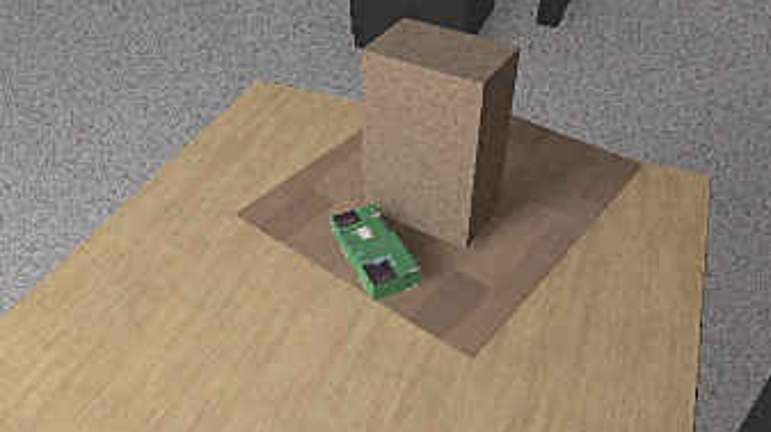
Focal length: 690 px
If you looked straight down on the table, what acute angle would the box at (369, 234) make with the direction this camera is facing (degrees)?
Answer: 24
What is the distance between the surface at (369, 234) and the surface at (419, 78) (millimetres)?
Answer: 194
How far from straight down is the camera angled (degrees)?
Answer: 49
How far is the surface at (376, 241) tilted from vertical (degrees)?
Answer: 90
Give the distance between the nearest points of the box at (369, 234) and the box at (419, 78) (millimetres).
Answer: 9
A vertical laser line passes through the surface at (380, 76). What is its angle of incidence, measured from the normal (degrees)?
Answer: 90
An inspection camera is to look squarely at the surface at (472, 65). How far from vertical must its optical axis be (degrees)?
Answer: 0
